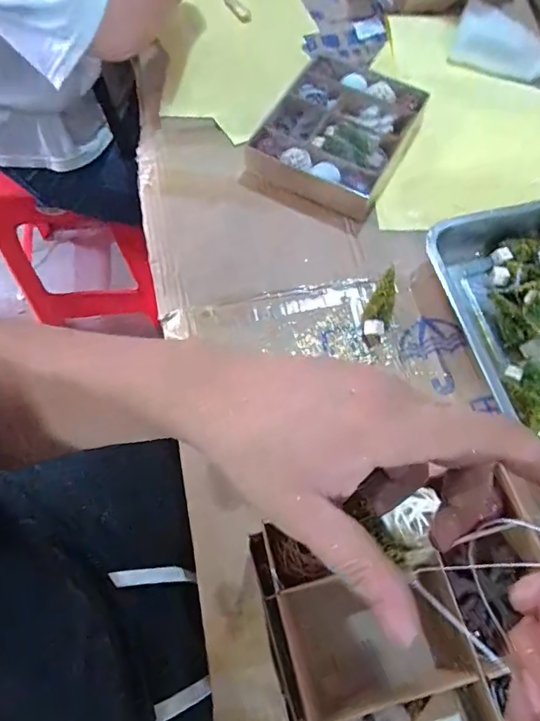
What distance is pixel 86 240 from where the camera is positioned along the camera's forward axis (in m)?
1.473

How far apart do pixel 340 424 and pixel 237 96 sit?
852mm

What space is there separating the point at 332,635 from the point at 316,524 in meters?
0.163

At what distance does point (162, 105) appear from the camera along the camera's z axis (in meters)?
0.676

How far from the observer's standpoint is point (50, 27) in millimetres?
537

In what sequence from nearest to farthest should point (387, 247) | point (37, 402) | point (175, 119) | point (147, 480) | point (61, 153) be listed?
point (37, 402) < point (147, 480) < point (387, 247) < point (175, 119) < point (61, 153)

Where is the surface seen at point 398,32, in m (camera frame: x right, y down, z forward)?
(0.194, -0.494, 0.744)

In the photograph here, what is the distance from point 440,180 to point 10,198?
0.817 meters

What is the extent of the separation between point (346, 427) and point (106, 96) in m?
0.778

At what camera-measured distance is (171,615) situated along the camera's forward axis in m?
0.468

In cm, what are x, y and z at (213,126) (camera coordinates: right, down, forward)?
(-7.7, -31.6, 66.6)

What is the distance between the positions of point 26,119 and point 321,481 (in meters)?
0.786

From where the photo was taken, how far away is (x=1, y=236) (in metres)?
1.027

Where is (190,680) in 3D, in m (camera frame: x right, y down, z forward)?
(-0.072, 0.288, 0.443)

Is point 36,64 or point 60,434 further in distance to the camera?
point 36,64

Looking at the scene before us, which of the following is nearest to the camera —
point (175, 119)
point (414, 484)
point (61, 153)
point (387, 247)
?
point (414, 484)

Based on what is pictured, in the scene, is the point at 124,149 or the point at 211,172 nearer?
the point at 211,172

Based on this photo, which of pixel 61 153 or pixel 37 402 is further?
pixel 61 153

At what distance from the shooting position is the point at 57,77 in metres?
0.617

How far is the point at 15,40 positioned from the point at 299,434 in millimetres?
660

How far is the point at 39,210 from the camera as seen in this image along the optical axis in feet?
3.154

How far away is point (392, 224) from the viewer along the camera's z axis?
60.1cm

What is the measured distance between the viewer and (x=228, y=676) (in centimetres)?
42.5
